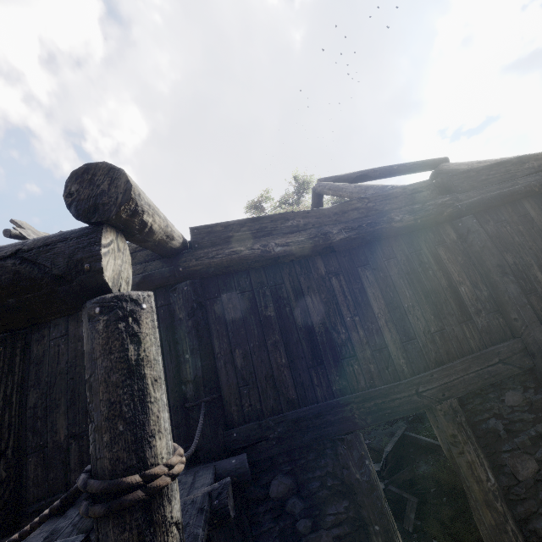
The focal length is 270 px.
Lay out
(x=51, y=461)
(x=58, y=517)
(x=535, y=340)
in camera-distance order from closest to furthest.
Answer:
1. (x=58, y=517)
2. (x=51, y=461)
3. (x=535, y=340)

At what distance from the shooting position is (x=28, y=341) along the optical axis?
3576mm

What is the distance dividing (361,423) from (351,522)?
108cm

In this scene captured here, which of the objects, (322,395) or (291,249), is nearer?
(322,395)

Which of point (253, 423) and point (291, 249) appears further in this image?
point (291, 249)

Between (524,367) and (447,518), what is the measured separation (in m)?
2.81

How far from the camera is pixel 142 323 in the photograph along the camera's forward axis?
5.45 feet

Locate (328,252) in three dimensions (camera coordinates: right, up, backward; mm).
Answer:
(908, 289, -4305)

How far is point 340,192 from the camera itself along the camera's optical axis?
26.6 feet

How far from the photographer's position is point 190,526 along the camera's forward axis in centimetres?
216

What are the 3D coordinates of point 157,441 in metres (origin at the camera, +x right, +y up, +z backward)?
(-0.63, -0.94, -1.49)

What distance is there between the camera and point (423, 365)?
386cm

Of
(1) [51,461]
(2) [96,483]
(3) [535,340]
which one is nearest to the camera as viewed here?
(2) [96,483]

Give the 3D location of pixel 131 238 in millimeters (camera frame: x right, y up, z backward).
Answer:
(-1209, 283, -2352)

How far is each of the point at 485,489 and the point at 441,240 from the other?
343cm

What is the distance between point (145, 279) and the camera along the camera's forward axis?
12.4 feet

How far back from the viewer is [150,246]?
2.92m

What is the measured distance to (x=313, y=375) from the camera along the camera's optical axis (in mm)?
3703

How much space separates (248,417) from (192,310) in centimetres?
158

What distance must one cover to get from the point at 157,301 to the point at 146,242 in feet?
4.55

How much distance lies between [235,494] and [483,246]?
199 inches

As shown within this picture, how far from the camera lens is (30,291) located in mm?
1549

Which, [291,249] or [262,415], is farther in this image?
[291,249]
